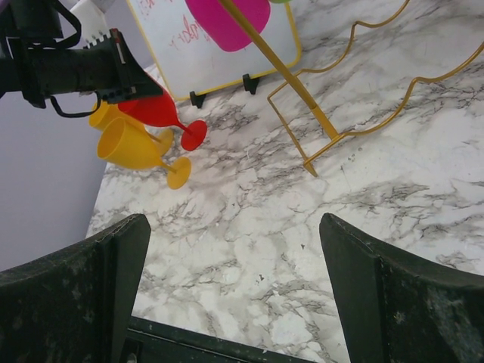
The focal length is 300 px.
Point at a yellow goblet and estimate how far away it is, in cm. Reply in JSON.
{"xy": [125, 145], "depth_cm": 50.5}
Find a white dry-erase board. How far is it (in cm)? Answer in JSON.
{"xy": [190, 60], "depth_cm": 62.1}
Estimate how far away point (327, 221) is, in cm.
13.9
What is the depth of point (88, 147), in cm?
88.7
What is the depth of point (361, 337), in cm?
9.8
